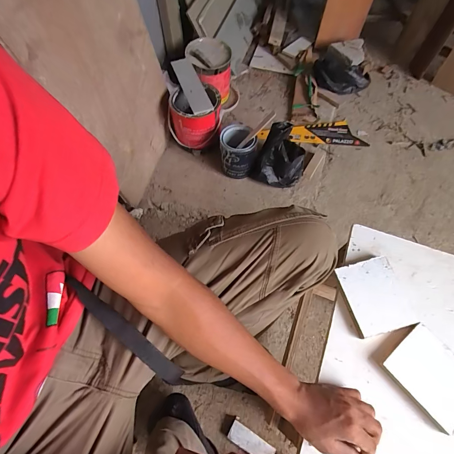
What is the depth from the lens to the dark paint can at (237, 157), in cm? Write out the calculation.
Edges: (238, 123), (238, 179)
Real size across the line of sight ≈ 16.7 cm
Apparent size = 179 - 123 = 56 px
Focal length ≈ 300 px
Distance = focal length · real size / apparent size = 300 · 16.7 / 56 = 89.5 cm
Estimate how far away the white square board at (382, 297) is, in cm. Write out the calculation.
Edges: (361, 260), (390, 332)
Real size across the line of sight ≈ 13.4 cm
Apparent size = √((390 - 361)² + (332 - 260)²) = 78 px
Distance = focal length · real size / apparent size = 300 · 13.4 / 78 = 51.5 cm
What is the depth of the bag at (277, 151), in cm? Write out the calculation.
Edges: (292, 124), (266, 184)
Real size across the line of sight ≈ 19.6 cm
Apparent size = √((292 - 266)² + (184 - 124)²) = 65 px
Distance = focal length · real size / apparent size = 300 · 19.6 / 65 = 90.5 cm
